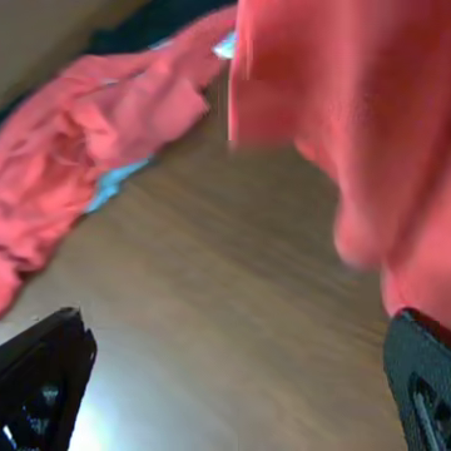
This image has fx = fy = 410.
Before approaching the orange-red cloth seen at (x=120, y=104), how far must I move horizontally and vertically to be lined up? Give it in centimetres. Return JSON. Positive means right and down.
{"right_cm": -11.3, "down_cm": -1.3}
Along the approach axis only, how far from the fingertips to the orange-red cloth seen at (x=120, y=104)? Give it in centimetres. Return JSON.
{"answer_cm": 33.2}
